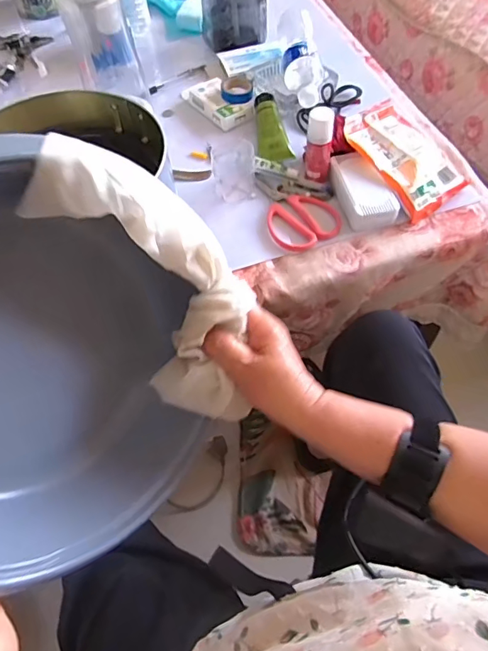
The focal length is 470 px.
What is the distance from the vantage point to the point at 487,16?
103.7cm

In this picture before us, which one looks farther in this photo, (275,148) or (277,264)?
(275,148)

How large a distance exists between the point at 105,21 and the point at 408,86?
0.721m

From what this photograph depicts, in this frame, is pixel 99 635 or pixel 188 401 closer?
pixel 188 401

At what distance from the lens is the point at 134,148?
0.657 metres

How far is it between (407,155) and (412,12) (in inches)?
26.55

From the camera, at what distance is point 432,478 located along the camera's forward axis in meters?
0.344

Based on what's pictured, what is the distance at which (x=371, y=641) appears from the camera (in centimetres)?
24.9

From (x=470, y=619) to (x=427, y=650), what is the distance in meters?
0.027

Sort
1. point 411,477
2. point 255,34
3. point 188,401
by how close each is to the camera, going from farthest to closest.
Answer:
point 255,34, point 188,401, point 411,477

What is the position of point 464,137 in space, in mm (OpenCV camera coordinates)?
(475, -405, 1007)

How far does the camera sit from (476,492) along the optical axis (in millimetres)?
336

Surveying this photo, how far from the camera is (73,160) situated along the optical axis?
0.273 meters

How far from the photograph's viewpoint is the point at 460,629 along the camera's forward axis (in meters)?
0.231

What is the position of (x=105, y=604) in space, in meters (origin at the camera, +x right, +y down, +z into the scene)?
(-0.155, 0.311, 0.522)

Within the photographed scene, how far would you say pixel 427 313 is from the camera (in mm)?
844

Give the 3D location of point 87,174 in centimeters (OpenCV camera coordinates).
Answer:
(-9.4, -9.0, 27.8)

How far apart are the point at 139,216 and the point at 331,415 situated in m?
0.207

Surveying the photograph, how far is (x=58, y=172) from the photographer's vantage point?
0.273 metres

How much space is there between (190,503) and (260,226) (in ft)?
1.874

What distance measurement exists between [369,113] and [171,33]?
54.1cm

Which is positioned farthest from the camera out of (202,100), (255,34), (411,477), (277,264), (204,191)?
(255,34)

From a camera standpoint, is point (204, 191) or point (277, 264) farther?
point (204, 191)
